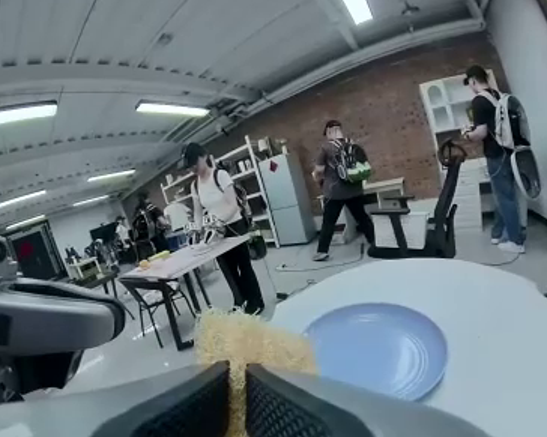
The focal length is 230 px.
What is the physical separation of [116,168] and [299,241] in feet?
15.171

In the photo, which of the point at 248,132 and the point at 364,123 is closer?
the point at 364,123

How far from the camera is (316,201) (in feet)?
12.796

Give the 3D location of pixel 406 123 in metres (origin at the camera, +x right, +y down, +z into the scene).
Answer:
(1.832, -1.323, 2.937)

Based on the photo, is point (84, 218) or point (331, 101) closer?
point (331, 101)

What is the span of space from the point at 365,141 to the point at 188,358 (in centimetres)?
347.8

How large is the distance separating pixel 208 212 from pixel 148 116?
9.781 feet

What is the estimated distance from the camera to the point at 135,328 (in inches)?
78.29

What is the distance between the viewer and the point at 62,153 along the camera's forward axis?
2.835m

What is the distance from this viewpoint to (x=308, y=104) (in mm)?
3575

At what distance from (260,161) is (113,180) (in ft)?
12.985

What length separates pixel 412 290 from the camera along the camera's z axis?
485 millimetres

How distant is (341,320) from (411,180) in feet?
10.866

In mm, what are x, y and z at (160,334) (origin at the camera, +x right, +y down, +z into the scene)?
(-1057, 1081, 1785)

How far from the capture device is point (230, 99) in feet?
12.681

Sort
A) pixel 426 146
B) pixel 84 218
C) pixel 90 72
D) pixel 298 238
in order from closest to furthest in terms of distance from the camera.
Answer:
pixel 90 72 < pixel 426 146 < pixel 298 238 < pixel 84 218

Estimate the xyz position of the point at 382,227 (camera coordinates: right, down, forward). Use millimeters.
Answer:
(693, 44, 1413)

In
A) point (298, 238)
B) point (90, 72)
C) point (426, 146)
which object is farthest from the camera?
point (298, 238)

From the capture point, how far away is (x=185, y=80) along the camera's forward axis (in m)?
2.677

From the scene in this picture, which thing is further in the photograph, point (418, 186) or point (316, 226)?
point (316, 226)

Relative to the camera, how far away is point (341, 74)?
10.451 ft

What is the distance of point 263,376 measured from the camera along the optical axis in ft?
0.257

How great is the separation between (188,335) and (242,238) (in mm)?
995
